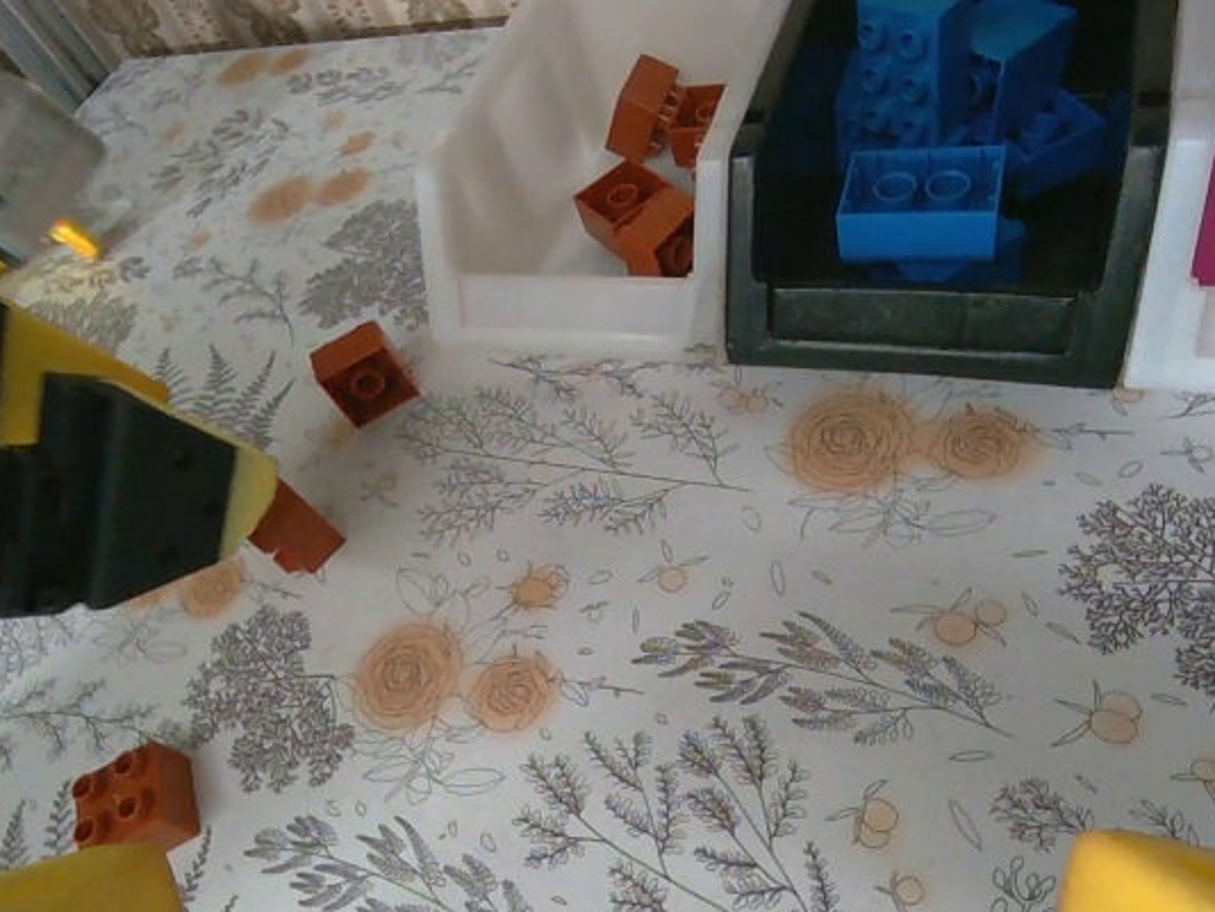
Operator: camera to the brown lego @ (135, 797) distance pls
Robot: 11.3 inches
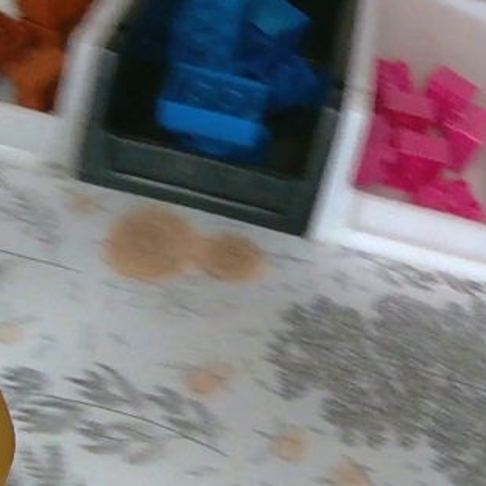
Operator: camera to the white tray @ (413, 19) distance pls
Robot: 15.5 inches
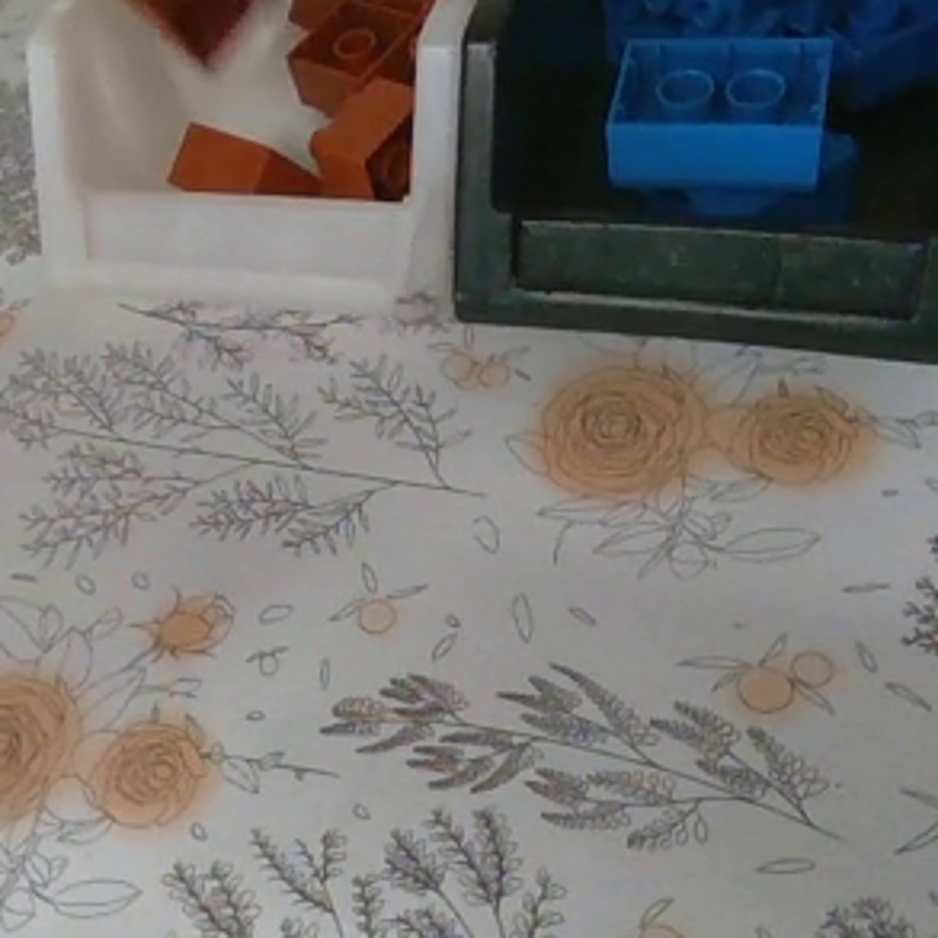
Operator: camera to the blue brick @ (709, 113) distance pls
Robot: 11.5 inches
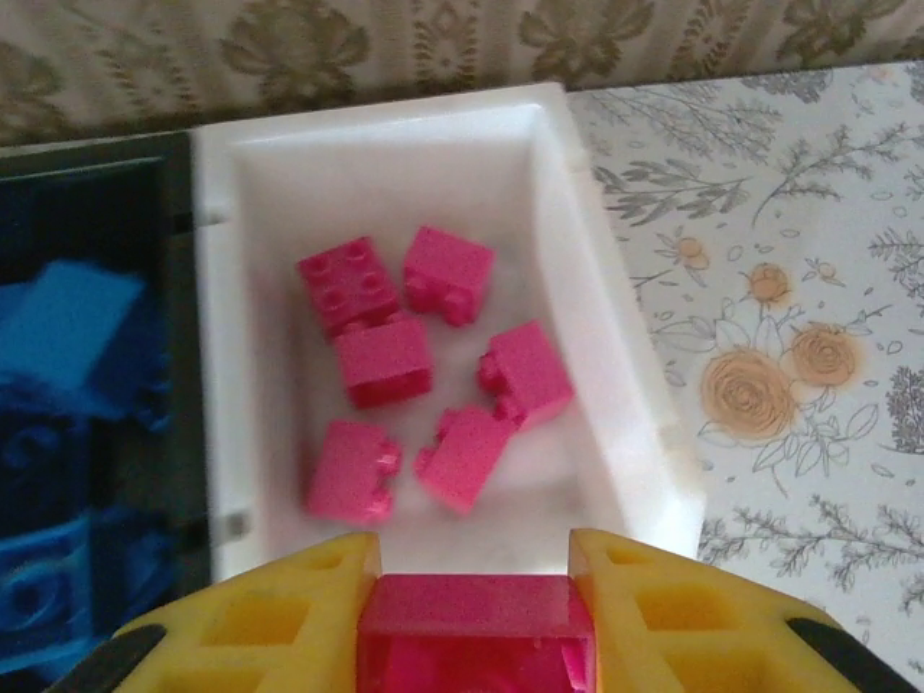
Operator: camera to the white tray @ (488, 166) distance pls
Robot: 8.1 inches
